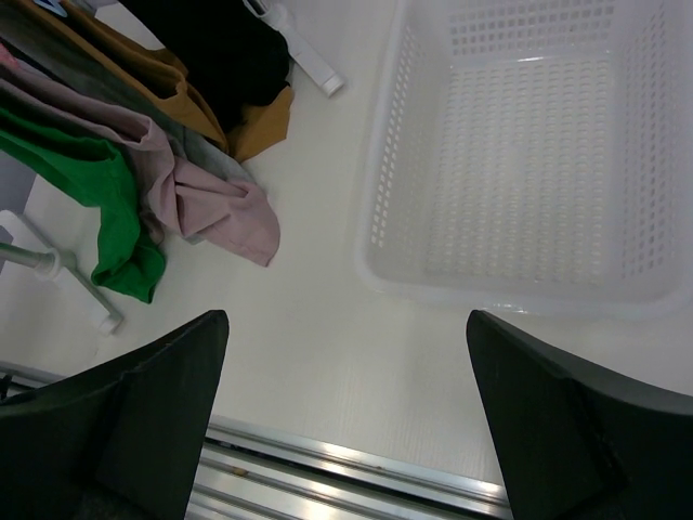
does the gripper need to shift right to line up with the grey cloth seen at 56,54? No
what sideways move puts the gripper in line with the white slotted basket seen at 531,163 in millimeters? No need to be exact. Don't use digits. One hundred ninety-eight millimetres to the right
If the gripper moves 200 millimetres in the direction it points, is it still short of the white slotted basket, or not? Yes
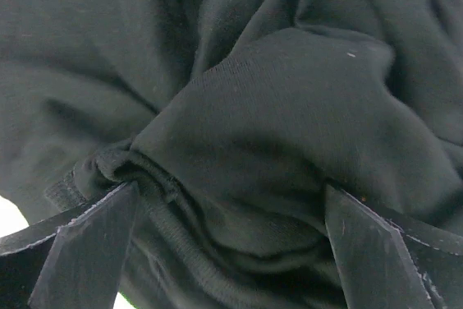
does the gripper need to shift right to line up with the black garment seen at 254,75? Yes
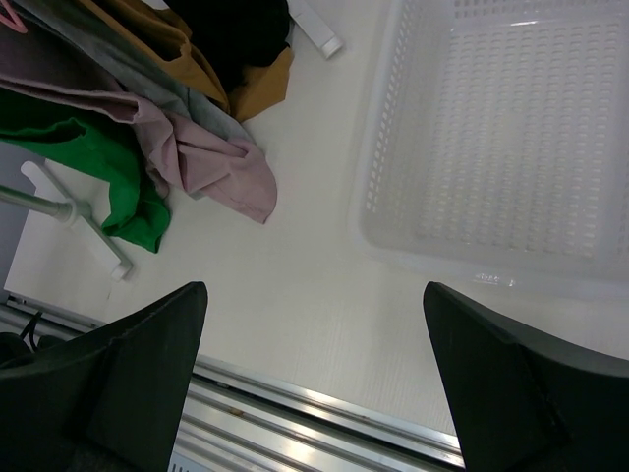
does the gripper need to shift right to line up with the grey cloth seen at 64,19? No
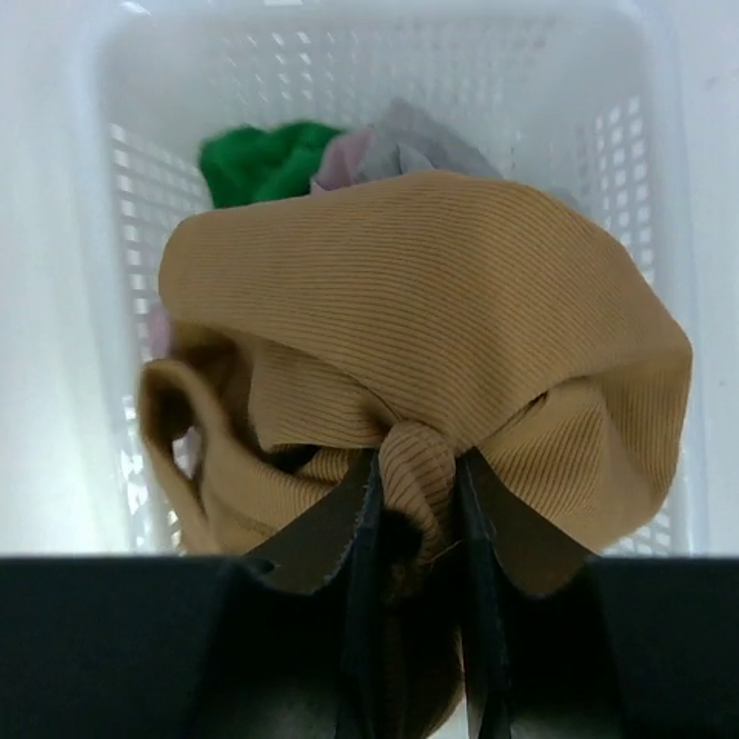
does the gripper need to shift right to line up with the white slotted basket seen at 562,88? Yes
